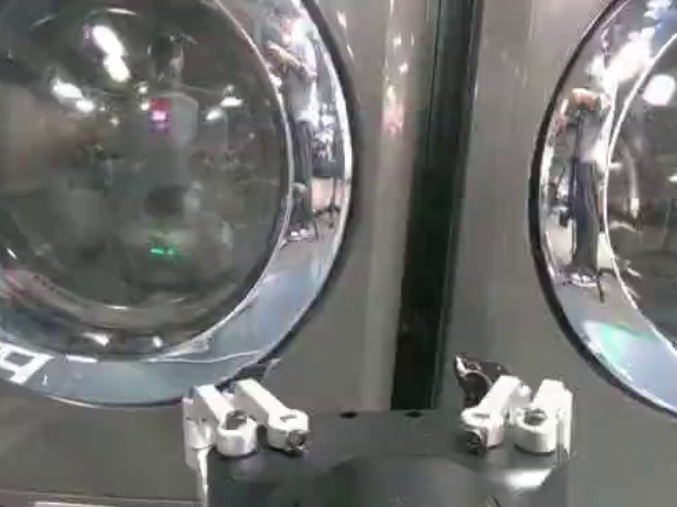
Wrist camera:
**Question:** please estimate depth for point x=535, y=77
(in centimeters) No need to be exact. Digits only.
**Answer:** 52

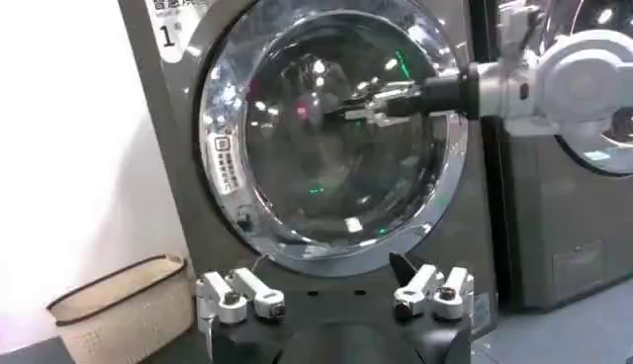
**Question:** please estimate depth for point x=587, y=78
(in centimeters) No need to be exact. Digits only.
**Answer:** 32

